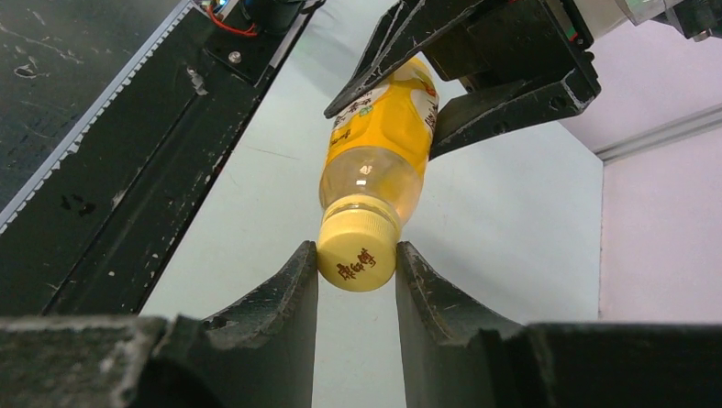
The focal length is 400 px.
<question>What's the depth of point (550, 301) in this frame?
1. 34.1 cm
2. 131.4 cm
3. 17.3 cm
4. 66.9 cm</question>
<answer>4. 66.9 cm</answer>
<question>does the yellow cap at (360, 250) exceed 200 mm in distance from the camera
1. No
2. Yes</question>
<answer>1. No</answer>
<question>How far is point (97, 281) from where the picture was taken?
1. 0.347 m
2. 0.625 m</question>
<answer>1. 0.347 m</answer>
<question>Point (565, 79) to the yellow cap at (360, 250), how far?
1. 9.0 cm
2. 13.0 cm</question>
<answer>2. 13.0 cm</answer>
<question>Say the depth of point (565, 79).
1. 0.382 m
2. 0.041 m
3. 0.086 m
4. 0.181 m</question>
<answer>4. 0.181 m</answer>
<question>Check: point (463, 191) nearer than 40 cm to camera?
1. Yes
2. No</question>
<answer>2. No</answer>
